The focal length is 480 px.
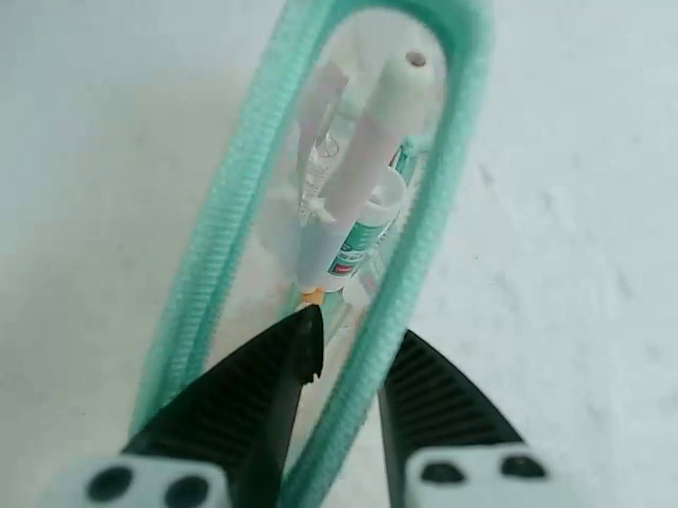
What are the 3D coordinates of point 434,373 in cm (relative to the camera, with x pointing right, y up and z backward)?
(2.2, -2.8, -10.6)

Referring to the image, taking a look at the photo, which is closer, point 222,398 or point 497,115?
point 222,398

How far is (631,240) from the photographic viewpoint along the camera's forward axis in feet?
0.842

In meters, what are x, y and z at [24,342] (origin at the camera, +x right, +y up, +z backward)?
(-0.208, -0.065, -0.326)

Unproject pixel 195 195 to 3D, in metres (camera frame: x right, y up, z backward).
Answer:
(-0.085, 0.032, -0.298)

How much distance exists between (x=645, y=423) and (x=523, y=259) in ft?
0.370

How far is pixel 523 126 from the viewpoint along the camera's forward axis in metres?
0.261

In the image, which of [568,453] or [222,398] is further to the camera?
[568,453]

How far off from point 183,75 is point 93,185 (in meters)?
0.092

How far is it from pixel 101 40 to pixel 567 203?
0.964 feet

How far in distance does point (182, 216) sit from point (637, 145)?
0.852 feet

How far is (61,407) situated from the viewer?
1.066ft

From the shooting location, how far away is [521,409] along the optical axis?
0.905ft

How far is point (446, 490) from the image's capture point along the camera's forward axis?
7.3cm

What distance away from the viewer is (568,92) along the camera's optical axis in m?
0.256

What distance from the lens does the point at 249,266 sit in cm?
28.9

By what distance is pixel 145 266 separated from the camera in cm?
30.7

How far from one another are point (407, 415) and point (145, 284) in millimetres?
252

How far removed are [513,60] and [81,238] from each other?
28.2 centimetres

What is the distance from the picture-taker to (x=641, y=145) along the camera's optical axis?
0.828 ft

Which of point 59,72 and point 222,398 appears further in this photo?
point 59,72
